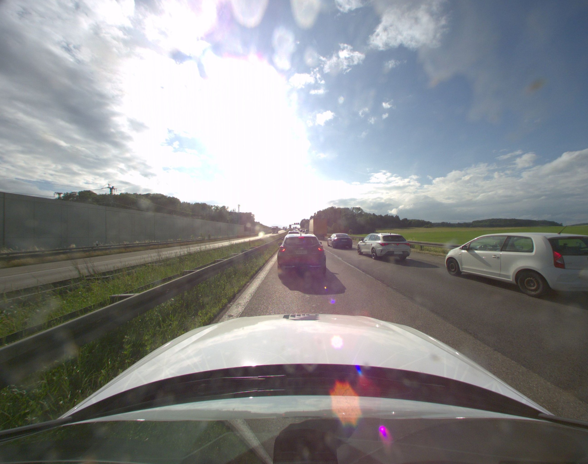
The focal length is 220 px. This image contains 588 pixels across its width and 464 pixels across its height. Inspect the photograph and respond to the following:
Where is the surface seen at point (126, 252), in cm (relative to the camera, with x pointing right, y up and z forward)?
(-1864, -239, 2396)

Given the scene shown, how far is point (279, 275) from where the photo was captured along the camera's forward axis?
7550 mm

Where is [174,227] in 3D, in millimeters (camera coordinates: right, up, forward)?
(-25591, 747, 45549)

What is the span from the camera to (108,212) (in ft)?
96.7

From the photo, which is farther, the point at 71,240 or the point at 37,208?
the point at 71,240

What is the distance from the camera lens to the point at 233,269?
22.3 feet

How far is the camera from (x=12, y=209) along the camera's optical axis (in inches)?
765

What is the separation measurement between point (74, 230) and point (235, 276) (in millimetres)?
29654

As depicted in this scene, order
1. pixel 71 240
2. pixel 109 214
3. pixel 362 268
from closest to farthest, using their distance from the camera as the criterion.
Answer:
pixel 362 268 < pixel 71 240 < pixel 109 214

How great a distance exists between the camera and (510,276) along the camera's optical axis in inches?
217

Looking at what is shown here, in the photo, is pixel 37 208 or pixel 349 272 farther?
pixel 37 208

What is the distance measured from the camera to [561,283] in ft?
15.3

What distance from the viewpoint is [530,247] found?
505cm

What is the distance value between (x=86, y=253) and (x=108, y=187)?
4743 cm

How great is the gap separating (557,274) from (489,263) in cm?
145

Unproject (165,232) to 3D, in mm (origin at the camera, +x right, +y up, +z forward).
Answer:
(-25508, -353, 42136)

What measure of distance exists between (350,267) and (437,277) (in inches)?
123

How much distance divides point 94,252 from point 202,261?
20.4 metres

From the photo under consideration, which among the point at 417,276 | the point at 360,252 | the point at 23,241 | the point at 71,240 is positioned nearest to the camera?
the point at 417,276

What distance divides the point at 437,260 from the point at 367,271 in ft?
18.1

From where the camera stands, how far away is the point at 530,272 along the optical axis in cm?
504

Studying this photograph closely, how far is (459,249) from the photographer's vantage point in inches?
286

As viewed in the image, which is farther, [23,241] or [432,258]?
[23,241]
